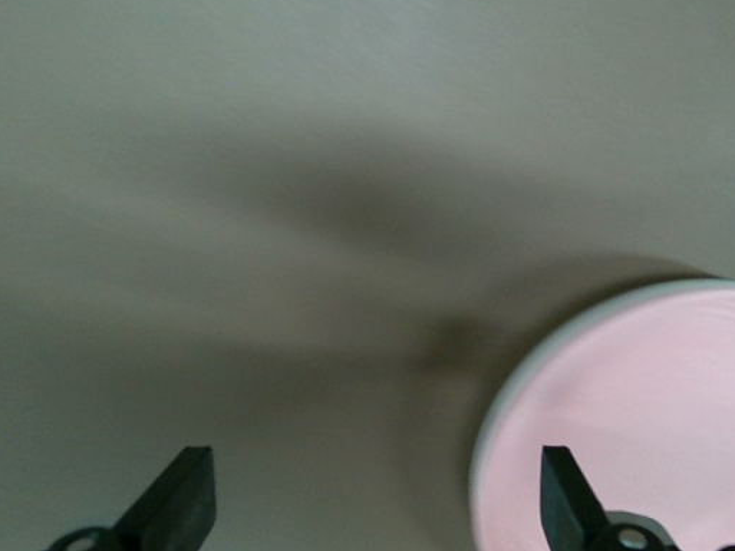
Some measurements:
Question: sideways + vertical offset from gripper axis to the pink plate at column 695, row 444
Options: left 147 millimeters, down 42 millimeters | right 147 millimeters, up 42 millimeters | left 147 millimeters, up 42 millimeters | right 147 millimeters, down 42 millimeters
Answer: right 147 millimeters, down 42 millimeters

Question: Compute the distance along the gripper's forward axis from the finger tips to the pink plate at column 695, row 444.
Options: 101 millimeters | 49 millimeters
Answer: 101 millimeters

